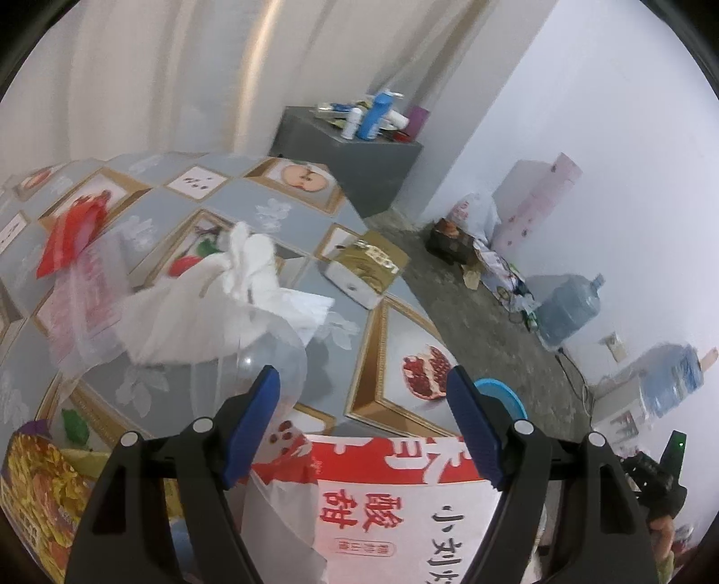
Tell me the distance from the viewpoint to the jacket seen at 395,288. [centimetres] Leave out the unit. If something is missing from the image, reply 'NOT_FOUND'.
NOT_FOUND
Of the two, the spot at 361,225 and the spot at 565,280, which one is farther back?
spot at 565,280
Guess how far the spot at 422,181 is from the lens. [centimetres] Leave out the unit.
124.2
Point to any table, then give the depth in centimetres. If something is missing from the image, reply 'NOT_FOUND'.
279,225, 28.0cm
